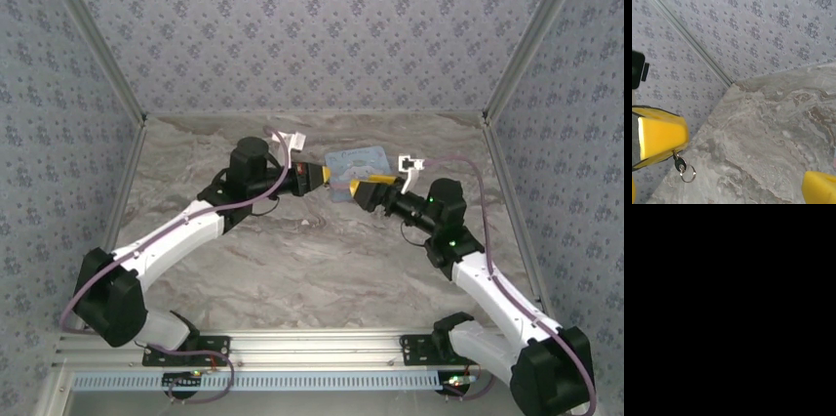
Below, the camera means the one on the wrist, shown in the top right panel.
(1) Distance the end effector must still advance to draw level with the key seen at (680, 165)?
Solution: approximately 2.1 in
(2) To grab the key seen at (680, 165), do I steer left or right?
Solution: left
